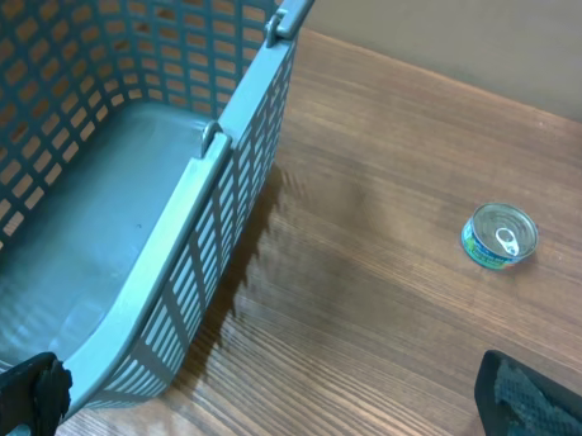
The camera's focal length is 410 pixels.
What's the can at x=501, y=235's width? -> 8.2 cm
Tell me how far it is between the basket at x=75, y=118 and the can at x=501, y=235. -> 51.9 cm
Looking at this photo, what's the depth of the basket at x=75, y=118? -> 49.2 cm
